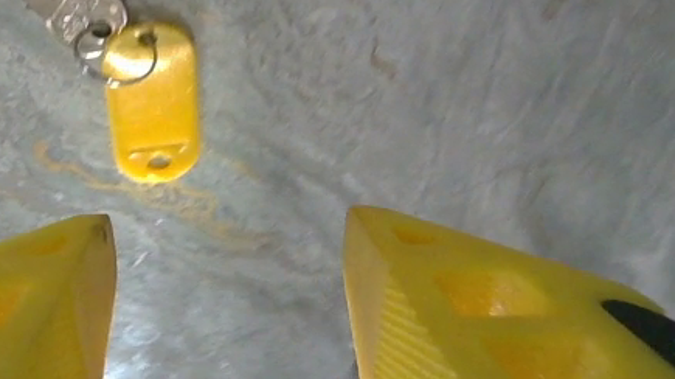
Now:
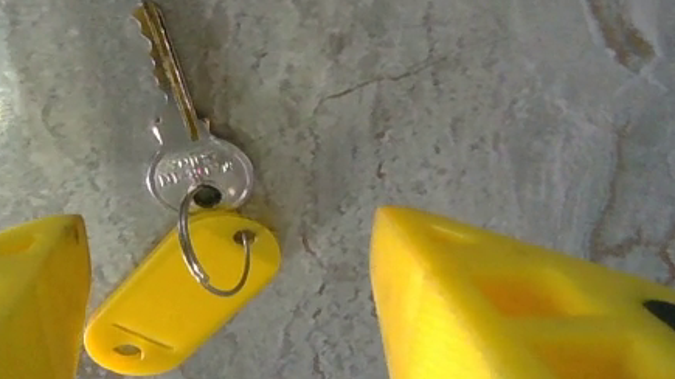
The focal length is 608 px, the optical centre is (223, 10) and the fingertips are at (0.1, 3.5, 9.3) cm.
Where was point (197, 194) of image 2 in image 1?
[95, 31]
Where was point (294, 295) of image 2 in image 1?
[234, 57]
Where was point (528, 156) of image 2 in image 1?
out of view
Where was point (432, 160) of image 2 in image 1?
out of view
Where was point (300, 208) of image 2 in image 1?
out of view
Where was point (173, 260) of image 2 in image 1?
[120, 85]
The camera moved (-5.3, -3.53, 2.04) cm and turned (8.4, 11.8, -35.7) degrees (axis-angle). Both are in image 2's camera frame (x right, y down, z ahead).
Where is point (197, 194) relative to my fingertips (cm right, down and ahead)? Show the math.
In image 1: (95, 31)
Lens distortion: small
Without the rotation = (95, 31) rotated by (-8.4, -11.8, 35.7) degrees = (-52, -5)
Shift in x = -52 − 197 = -249 px
Pixels from centre = -52 − 223 = -275 px
Depth = (focal length × move right − pixels from centre × move ahead) / shift = (608 × (-5.3) − (-275) × 2.04) / (-249) = (-3222.4 − (-561)) / (-249) = -2661.4 / (-249) = 10.7 cm
Right of the camera = (x − centre x) × depth / focal length = (197 − 223) × 10.7 / 608 = -0.5 cm
Down from the camera = (y − centre y) × depth / focal length = (194 − 10) × 10.7 / 608 = 3.2 cm
Offset = (right, down, depth) − fingertips = (-0.5, 3.2, 10.7) − (0.1, 3.5, 9.3) = (-0.6, -0.3, 1.4) cm
Between the fingers? maybe
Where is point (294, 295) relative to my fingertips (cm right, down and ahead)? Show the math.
In image 1: (234, 57)
Lens distortion: small
Without the rotation = (234, 57) rotated by (-8.4, -11.8, 35.7) degrees = (55, 103)
Shift in x = 55 − 294 = -239 px
Pixels from centre = 55 − 223 = -168 px
Depth = (focal length × move right − pixels from centre × move ahead) / shift = (608 × (-5.3) − (-168) × 2.04) / (-239) = (-3222.4 − (-342.72)) / (-239) = -2879.68 / (-239) = 12.0 cm
Right of the camera = (x − centre x) × depth / focal length = (294 − 223) × 12.0 / 608 = 1.4 cm
Down from the camera = (y − centre y) × depth / focal length = (295 − 10) × 12.0 / 608 = 5.6 cm
Offset = (right, down, depth) − fingertips = (1.4, 5.6, 12.0) − (0.1, 3.5, 9.3) = (1.3, 2.1, 2.7) cm
Between the fingers? no
